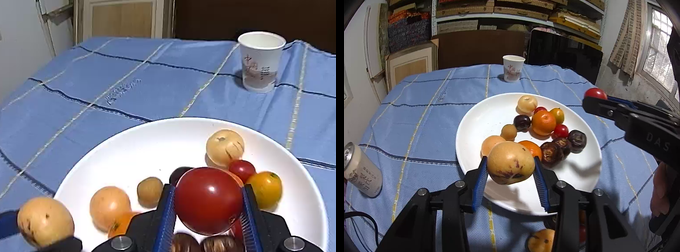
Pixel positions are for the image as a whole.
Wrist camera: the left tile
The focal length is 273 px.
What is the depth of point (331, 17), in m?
1.067
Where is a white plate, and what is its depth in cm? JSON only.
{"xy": [309, 203], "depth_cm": 23.4}
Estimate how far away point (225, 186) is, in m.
0.113
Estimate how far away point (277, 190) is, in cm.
23.8
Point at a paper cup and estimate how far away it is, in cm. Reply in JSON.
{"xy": [260, 68], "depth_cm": 40.4}
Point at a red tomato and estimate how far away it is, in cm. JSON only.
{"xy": [210, 201], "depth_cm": 10.9}
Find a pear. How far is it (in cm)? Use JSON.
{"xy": [45, 221], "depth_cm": 14.1}
